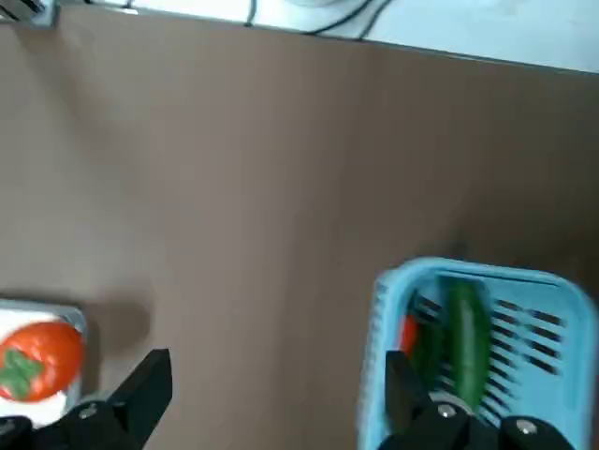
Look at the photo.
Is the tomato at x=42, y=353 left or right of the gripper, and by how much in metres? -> Roughly 0.266 m to the left for the tomato at x=42, y=353.
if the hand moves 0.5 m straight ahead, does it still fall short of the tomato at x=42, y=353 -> No
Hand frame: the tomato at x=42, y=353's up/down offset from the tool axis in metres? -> Target offset 0.106 m down.
